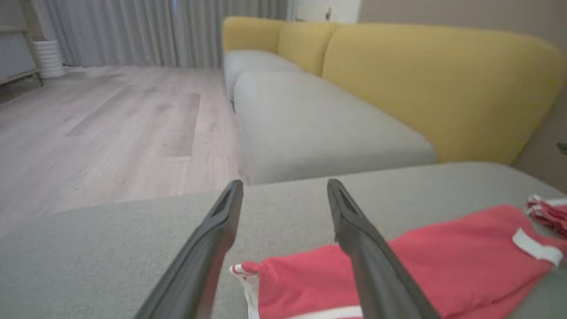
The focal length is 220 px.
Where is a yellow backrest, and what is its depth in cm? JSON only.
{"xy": [467, 82], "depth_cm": 62.1}
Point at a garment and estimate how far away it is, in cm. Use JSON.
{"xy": [473, 271], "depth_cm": 23.2}
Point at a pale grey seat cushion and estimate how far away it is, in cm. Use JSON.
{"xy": [316, 133], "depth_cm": 61.9}
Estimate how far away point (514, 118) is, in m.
0.595
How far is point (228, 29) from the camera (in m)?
2.318
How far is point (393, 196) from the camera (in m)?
0.370
